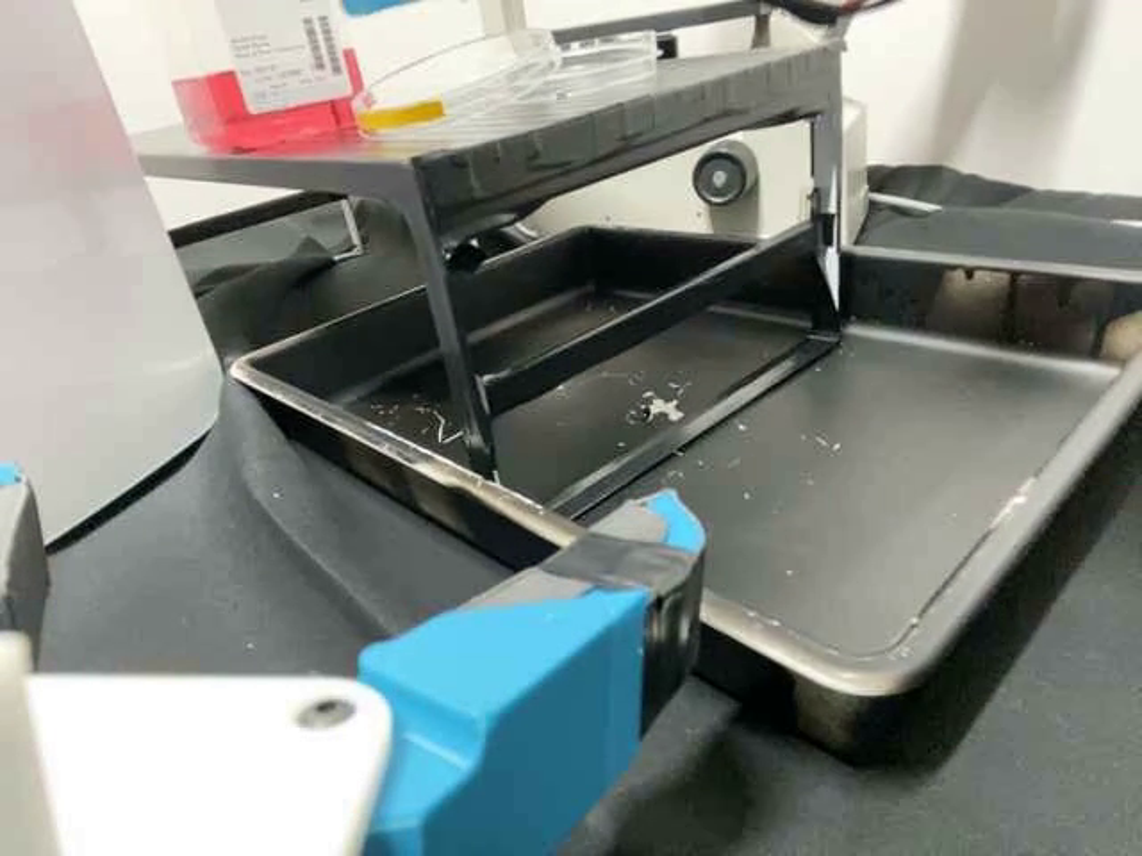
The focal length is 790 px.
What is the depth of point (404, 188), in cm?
24.2
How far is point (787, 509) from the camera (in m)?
0.30
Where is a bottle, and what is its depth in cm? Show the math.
Pixel: (263, 70)
Edges: (172, 75), (361, 75)
Span in the image = 361 - 172 = 189 px
Physical span ≈ 8.4 cm
Depth = focal length · physical span / span in the image = 790 · 8.4 / 189 = 35.1 cm
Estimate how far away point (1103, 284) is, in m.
0.34
